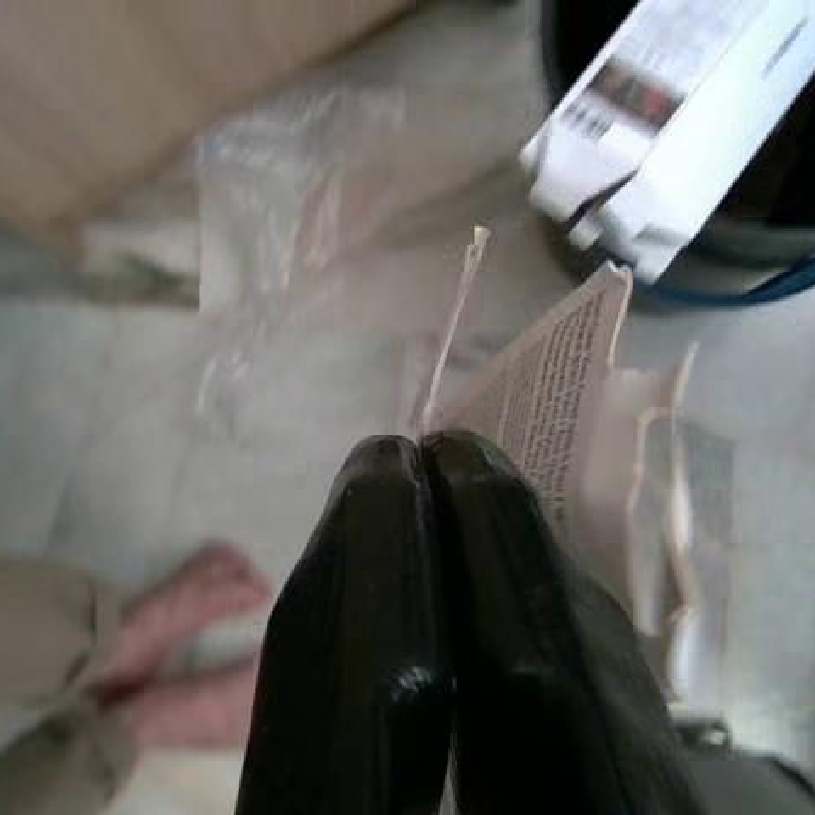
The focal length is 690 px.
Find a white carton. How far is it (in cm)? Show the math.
Position in the image: (673, 109)
Opposite edges: (612, 39), (756, 149)
Apparent size = √((756 − 612)² + (149 − 39)²) = 181 px
True size ≈ 11.0 cm
Distance = focal length × true size / apparent size = 690 × 11.0 / 181 = 41.9 cm
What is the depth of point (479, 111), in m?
0.792
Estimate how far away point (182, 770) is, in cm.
67.9
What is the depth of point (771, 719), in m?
0.601
